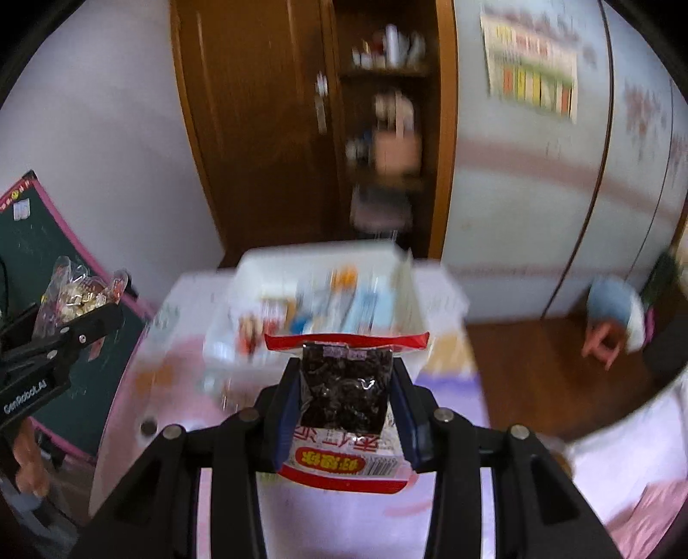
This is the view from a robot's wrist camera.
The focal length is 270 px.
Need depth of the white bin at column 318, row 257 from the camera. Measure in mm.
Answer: 484
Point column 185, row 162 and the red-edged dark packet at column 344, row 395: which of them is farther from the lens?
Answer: point column 185, row 162
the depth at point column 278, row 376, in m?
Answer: 0.336
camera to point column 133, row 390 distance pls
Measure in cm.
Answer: 36.3
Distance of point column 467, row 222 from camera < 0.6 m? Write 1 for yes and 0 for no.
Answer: 0
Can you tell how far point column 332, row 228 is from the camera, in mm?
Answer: 1601
